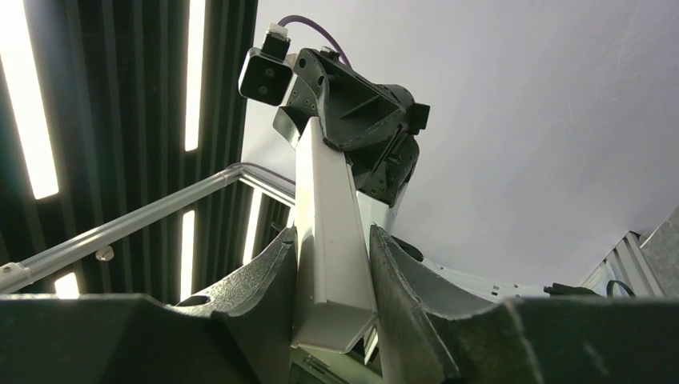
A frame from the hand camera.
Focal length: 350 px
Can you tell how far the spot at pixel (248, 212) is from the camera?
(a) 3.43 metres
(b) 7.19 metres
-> (a) 3.43 metres
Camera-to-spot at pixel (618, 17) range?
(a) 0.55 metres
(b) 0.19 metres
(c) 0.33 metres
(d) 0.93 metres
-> (a) 0.55 metres
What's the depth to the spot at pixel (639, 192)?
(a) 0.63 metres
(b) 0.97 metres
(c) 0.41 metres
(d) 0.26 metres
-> (a) 0.63 metres
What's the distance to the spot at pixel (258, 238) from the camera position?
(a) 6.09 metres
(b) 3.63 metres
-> (b) 3.63 metres
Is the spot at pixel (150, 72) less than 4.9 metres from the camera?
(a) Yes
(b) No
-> (a) Yes
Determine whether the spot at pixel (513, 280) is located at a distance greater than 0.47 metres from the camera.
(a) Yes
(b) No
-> (a) Yes
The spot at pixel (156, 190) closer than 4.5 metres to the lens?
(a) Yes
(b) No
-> (a) Yes
